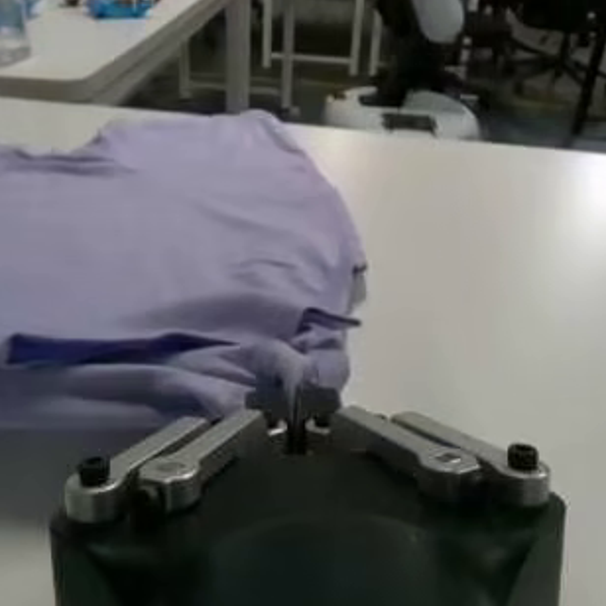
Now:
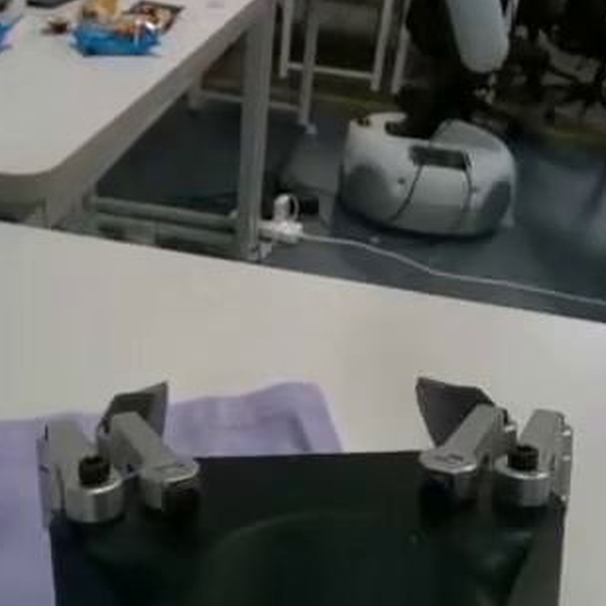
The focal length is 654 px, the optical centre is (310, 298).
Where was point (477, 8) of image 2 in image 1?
out of view
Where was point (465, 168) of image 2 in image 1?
[432, 130]
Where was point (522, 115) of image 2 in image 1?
[493, 88]
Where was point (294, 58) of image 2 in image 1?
[275, 48]
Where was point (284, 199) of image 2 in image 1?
hidden
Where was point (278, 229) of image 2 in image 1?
hidden
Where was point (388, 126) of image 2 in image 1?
[362, 98]
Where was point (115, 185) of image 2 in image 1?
hidden
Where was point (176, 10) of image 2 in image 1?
out of view
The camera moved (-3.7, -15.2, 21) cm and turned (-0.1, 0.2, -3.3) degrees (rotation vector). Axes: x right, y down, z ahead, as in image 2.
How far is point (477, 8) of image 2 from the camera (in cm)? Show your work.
In image 1: out of view, so can't triangulate
Depth by eye ~ 181.2 cm
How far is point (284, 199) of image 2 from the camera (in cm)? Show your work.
In image 1: hidden, so can't triangulate
Depth by eye ~ 198.7 cm
